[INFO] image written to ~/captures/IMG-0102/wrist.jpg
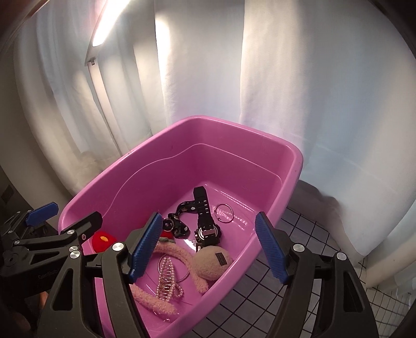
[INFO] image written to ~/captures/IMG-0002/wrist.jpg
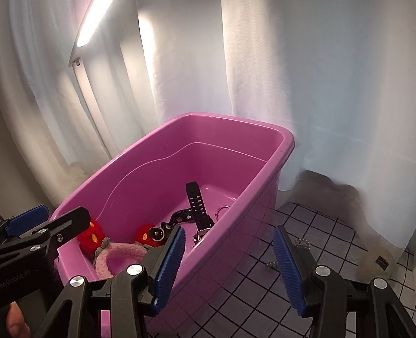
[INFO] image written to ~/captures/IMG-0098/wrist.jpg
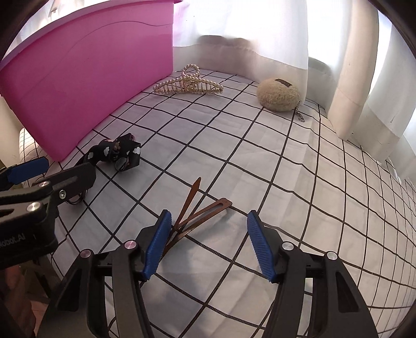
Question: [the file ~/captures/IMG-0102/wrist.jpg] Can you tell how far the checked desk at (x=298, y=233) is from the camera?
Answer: ~30.8 centimeters.

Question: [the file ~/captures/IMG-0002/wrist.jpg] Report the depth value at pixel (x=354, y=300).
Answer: ~5.1 centimeters.

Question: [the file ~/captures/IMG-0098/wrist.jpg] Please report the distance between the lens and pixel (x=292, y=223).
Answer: ~12.0 centimeters.

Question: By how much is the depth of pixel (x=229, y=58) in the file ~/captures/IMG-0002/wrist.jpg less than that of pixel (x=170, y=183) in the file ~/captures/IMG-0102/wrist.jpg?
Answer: 6.6 centimeters.

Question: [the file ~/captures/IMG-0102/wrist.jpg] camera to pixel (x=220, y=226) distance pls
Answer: ~34.6 centimeters.

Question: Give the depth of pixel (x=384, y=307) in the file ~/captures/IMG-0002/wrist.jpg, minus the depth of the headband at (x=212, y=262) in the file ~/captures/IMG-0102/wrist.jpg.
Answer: -20.3 centimeters.

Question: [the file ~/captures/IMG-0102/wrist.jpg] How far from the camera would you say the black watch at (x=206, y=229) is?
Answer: ~27.8 centimeters.

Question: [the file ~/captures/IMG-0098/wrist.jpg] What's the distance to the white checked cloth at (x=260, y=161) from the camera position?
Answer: ~15.7 centimeters.

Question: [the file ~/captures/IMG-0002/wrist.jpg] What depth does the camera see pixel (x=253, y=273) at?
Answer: ~31.0 centimeters.

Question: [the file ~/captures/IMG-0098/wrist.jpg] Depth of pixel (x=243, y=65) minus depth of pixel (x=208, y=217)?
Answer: ~15.2 centimeters.

